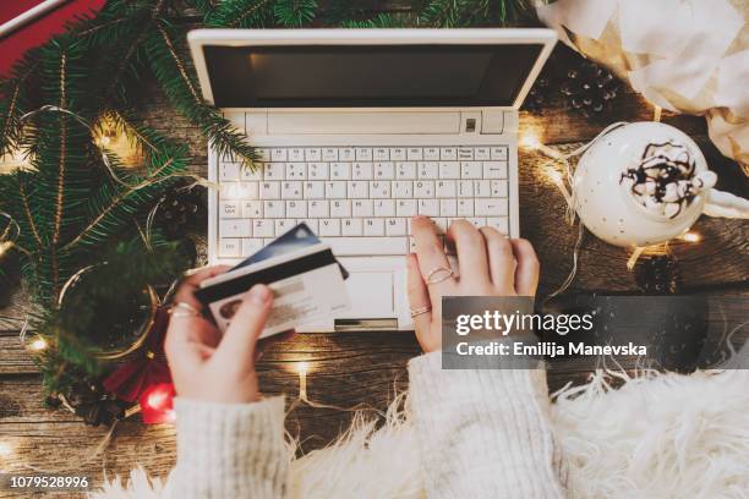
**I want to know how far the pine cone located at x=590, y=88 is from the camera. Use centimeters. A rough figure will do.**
64 cm

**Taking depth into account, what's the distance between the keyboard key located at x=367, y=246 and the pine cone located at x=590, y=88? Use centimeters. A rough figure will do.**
21 cm

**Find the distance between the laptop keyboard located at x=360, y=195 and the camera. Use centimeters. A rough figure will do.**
60 cm

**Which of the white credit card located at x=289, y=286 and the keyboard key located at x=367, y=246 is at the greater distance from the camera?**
the keyboard key

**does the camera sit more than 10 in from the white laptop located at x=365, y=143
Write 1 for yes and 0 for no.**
1

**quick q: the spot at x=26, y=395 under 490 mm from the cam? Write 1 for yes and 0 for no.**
0

